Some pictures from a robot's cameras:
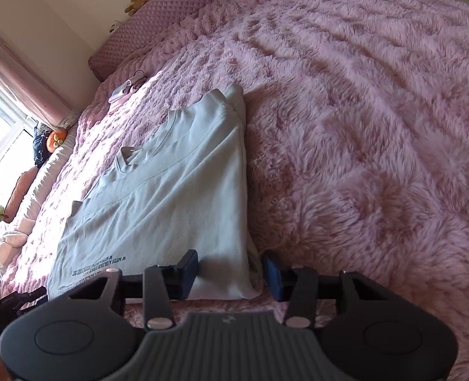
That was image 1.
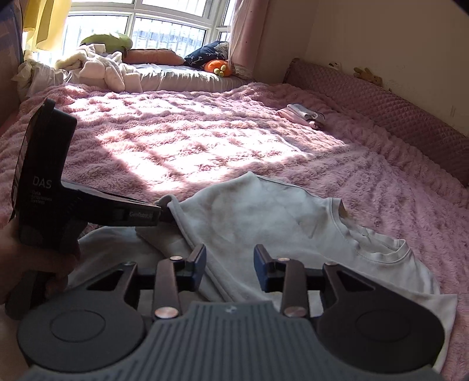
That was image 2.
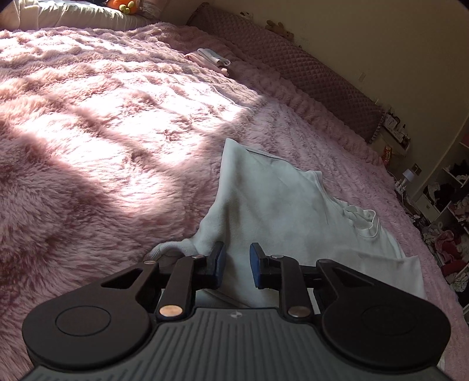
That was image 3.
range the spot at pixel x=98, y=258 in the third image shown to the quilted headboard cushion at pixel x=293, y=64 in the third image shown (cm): 203.2
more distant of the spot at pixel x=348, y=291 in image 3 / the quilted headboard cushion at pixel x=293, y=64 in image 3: quilted headboard cushion at pixel x=293, y=64 in image 3
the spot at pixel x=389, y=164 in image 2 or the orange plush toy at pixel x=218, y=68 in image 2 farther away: orange plush toy at pixel x=218, y=68 in image 2
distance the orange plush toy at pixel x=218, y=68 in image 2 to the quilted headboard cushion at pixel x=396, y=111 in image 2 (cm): 153.3
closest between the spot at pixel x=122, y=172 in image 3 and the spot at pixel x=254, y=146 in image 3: spot at pixel x=122, y=172 in image 3
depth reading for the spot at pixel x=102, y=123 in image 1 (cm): 128.1
